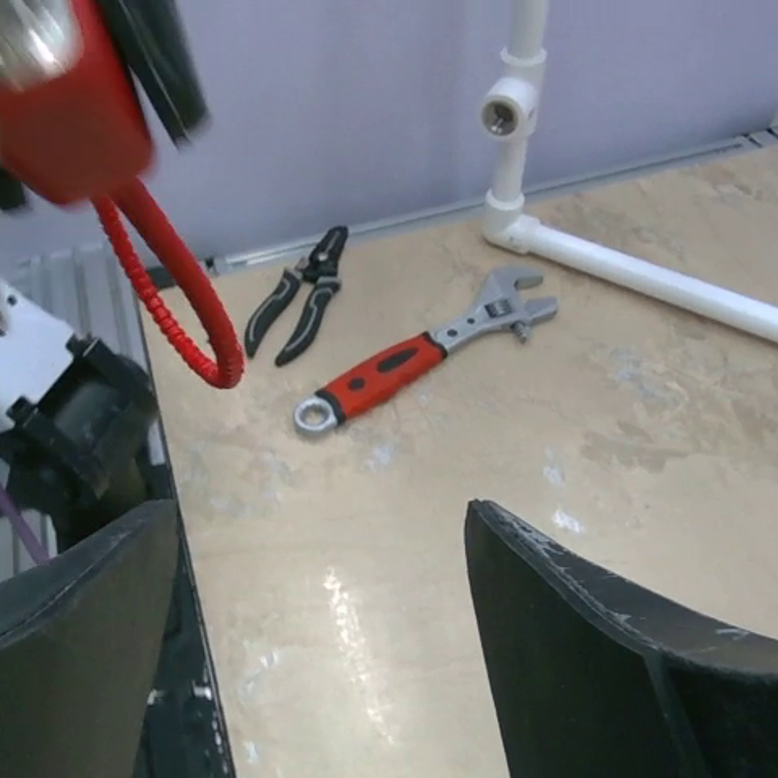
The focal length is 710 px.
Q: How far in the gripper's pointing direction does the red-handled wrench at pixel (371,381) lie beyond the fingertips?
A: Around 11.6 in forward.
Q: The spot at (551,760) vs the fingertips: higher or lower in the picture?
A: In the picture, the spot at (551,760) appears lower than the fingertips.
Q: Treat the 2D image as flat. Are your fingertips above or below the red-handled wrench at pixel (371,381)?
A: The fingertips appear below the red-handled wrench at pixel (371,381) in the 2D image.
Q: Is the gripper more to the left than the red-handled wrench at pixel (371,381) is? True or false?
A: True.
